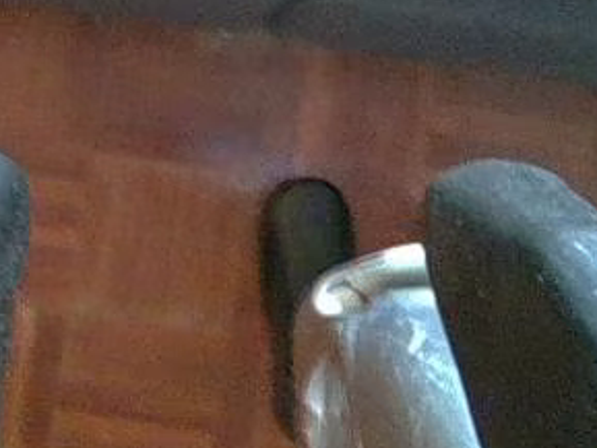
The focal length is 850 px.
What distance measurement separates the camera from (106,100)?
654 mm

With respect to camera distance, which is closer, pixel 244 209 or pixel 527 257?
pixel 527 257

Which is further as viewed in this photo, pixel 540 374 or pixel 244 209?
pixel 244 209

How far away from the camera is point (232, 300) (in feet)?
2.279

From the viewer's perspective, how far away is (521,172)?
0.320 feet

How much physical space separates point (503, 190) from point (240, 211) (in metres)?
0.595

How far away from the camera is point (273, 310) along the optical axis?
2.199 feet

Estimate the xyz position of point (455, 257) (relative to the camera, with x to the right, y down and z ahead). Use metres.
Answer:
(0.018, 0.004, 0.101)

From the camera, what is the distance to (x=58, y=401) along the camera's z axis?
683 millimetres

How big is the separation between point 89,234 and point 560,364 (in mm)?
623

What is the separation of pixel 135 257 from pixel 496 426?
0.605 metres

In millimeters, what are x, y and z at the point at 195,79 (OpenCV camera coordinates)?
(-82, -115, 655)

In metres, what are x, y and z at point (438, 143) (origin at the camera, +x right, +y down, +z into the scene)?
(0.109, -0.066, 0.690)

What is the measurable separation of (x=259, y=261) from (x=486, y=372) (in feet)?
1.971

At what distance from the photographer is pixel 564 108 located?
70.0cm

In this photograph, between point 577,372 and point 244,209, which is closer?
point 577,372

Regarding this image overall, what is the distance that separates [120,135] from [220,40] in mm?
110

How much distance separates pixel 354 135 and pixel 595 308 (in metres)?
0.617

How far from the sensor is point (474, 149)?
2.291ft

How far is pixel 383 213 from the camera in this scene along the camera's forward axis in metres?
0.700

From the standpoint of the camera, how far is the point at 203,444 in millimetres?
707
